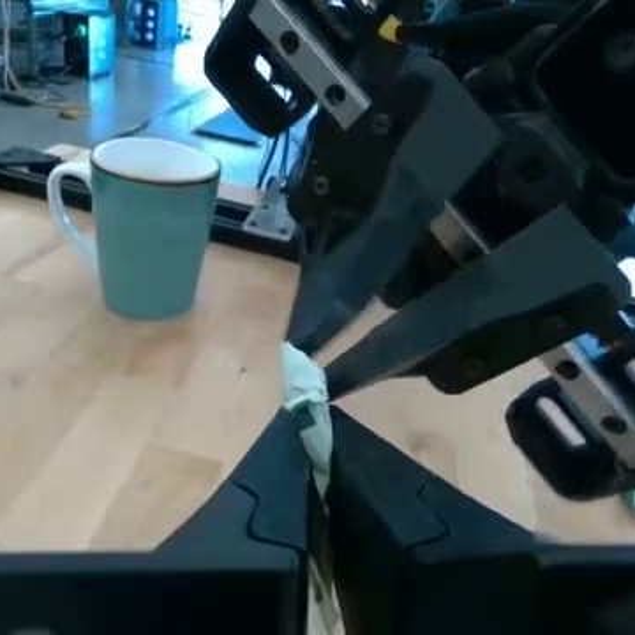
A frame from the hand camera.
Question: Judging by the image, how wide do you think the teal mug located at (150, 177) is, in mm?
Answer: For the teal mug located at (150, 177), the width is 129 millimetres.

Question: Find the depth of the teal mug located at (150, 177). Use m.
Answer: From the viewpoint of this photo, the teal mug located at (150, 177) is 0.385 metres away.

